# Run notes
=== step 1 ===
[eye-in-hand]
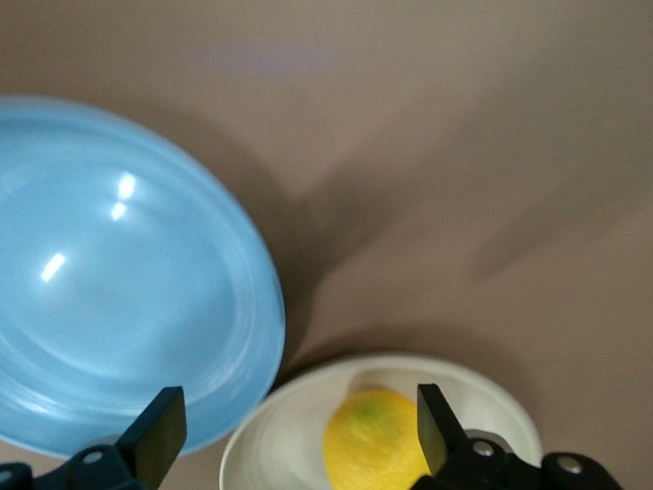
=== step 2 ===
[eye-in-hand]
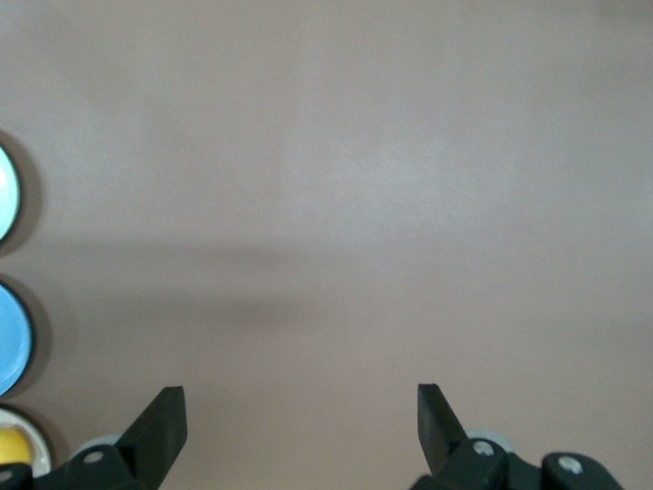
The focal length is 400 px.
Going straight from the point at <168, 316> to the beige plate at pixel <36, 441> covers 26.5 centimetres.
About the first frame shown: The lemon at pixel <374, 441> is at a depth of 21.3 centimetres.
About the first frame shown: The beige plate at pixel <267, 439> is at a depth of 24.4 centimetres.
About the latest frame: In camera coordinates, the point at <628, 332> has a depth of 58.7 centimetres.
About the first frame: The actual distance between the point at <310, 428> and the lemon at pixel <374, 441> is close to 4.6 centimetres.
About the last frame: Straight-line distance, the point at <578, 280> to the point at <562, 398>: 18.3 centimetres.
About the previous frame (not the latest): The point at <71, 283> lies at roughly 20.3 centimetres from the camera.
